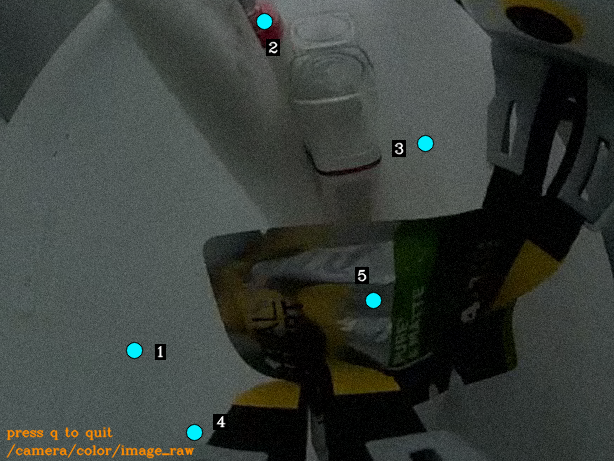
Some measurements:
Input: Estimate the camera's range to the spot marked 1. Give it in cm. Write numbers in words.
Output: Nineteen centimetres.
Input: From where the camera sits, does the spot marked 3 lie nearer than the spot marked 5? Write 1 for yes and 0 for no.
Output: 0
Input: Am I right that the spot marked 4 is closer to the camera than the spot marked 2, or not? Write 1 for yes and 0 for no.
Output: 0
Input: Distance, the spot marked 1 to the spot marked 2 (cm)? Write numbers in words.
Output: Twenty-three centimetres.
